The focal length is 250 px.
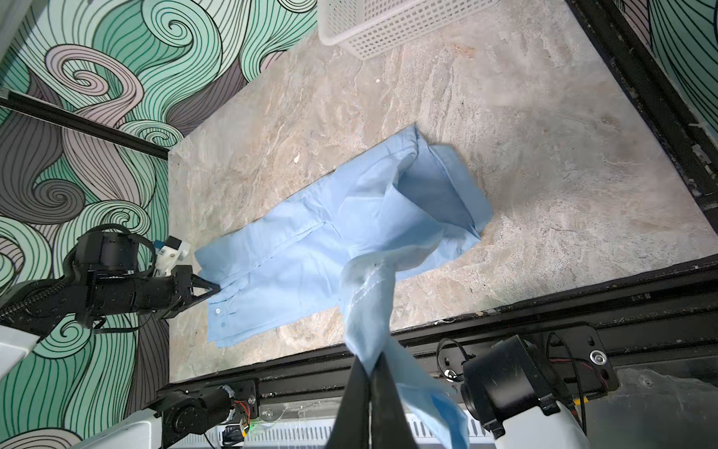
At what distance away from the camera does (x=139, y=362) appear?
0.707m

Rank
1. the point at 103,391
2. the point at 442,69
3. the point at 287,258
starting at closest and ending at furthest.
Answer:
the point at 442,69 → the point at 287,258 → the point at 103,391

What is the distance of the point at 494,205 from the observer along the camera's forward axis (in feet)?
1.291

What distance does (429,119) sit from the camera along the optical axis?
46.6cm

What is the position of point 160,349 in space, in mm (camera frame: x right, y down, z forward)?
(-626, 360, 757)

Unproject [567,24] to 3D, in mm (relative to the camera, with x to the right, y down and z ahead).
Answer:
(304, -283, 386)

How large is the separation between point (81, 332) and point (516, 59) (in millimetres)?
1112

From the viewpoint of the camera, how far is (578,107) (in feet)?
1.191

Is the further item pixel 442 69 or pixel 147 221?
pixel 147 221

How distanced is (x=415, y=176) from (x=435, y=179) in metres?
0.035

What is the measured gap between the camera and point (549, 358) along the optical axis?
0.328 meters

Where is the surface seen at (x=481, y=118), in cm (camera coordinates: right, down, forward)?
(19.0, -16.1, 42.3)

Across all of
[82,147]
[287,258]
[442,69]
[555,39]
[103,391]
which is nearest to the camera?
[555,39]

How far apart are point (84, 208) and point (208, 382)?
0.579 meters

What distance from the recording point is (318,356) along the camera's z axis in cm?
49.7

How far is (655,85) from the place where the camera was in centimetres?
32.9

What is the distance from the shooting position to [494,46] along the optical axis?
1.415 ft

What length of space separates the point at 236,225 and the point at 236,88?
16.35 inches

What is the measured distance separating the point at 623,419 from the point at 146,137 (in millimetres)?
1299

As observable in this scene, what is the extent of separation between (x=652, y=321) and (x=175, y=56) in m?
1.053

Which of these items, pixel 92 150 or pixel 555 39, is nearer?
pixel 555 39

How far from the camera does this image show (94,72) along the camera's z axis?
651mm

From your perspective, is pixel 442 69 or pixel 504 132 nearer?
pixel 504 132
